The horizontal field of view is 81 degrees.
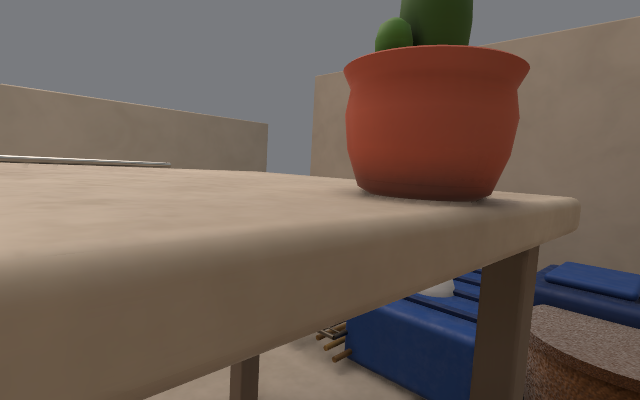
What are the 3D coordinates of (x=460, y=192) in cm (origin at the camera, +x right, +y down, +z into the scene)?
(13.8, -0.7, 36.7)

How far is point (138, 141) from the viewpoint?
298.1cm

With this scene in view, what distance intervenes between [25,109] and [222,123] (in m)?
1.460

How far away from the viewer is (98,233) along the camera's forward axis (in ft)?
0.443

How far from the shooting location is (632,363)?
3.210 feet

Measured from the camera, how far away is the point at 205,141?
3.388 m

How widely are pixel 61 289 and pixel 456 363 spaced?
51.39 inches

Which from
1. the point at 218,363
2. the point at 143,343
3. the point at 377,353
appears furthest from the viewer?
the point at 377,353

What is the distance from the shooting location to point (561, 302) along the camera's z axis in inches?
53.61

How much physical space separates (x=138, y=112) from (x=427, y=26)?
304.3 cm

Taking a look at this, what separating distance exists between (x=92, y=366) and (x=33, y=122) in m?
3.068

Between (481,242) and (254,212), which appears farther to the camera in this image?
(481,242)

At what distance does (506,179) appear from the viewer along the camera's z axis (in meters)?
2.255

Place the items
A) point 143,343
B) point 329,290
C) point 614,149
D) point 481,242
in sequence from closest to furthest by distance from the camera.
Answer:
point 143,343 → point 329,290 → point 481,242 → point 614,149

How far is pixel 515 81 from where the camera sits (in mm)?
369

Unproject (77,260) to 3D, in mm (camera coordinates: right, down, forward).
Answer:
(-73, 18, 113)

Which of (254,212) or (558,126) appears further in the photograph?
(558,126)

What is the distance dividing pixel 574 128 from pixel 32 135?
3.328 m

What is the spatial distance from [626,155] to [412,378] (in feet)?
5.137

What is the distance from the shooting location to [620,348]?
1.063 metres

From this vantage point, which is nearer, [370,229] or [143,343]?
[143,343]

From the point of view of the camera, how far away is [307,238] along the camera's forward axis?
7.03 inches

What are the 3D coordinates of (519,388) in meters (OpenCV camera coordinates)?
(0.336, 0.318, 0.630)
